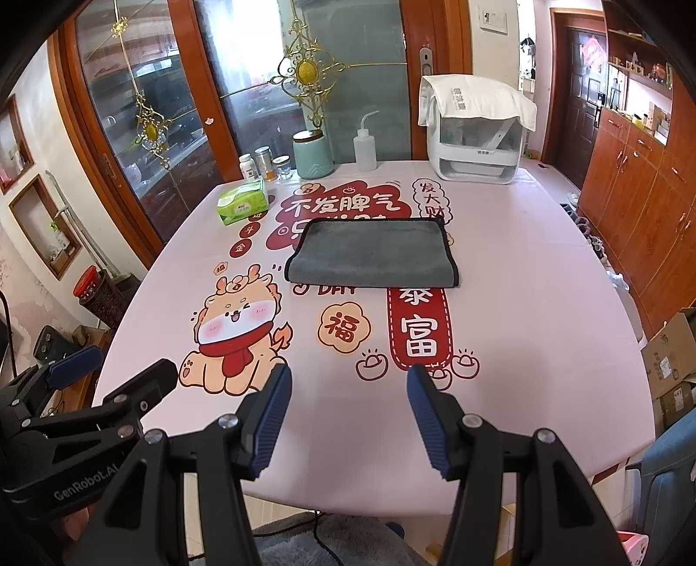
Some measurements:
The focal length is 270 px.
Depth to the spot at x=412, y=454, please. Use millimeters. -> 279 mm
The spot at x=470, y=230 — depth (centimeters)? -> 51.2 cm
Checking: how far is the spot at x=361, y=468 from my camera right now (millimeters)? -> 277 mm
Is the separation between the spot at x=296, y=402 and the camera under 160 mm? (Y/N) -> N
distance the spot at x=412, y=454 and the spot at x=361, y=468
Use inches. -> 2.5 in
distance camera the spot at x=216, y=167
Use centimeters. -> 89.0 cm
